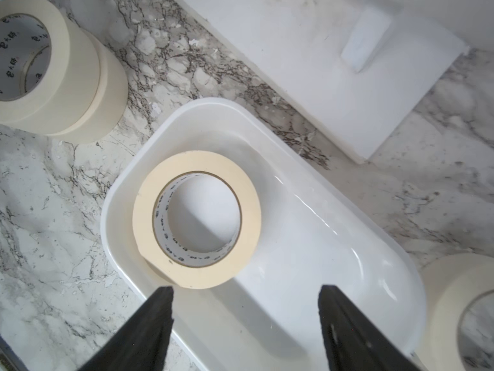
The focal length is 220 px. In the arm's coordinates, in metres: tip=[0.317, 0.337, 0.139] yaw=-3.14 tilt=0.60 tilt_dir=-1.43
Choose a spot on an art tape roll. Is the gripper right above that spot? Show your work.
Art tape roll: at (199, 269)
Going straight down, the gripper lands at: (249, 258)
Gap right in the picture ~ -0.041 m
Gap up in the picture ~ -0.009 m
Picture right, in the arm's axes = (cos(yaw), sin(yaw)) = (cos(-3.14), sin(-3.14)) = (-1.000, -0.002)
Picture up, in the arm's axes = (-sin(yaw), cos(yaw)) = (0.002, -1.000)
Move = gap right * picture right + gap up * picture up = -0.041 * (-1.000, -0.002) + (-0.009) * (0.002, -1.000) = (0.041, 0.009) m
Goal = tip + move = (0.317, 0.337) + (0.041, 0.009) = (0.358, 0.346) m
Length of the move = sqrt(0.041**2 + 0.009**2) = 0.042 m
Lined up (within 0.02 m)? 0.042 >= 0.02, so no
